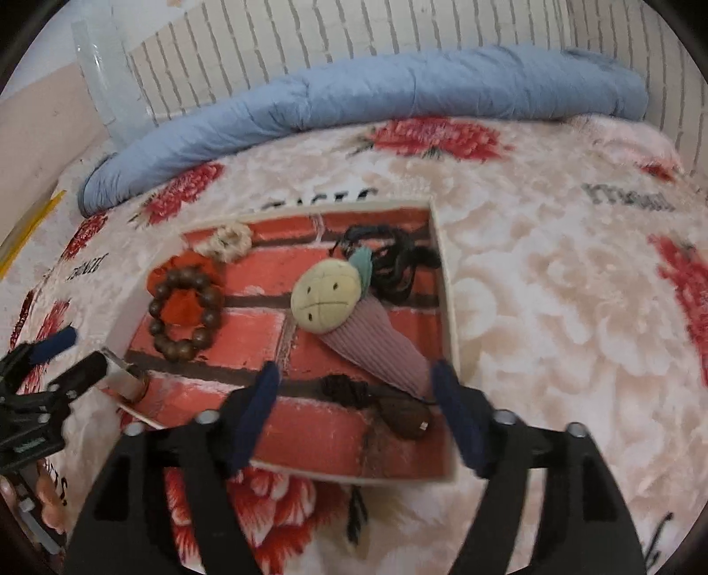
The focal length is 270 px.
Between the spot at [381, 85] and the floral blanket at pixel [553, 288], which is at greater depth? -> spot at [381, 85]
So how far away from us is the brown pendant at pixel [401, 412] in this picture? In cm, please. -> 15.3
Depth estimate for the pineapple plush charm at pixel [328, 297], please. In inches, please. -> 6.9
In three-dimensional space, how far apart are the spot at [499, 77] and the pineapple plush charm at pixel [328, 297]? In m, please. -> 0.646
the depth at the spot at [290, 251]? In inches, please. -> 10.9
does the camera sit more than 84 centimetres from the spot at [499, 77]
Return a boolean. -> False
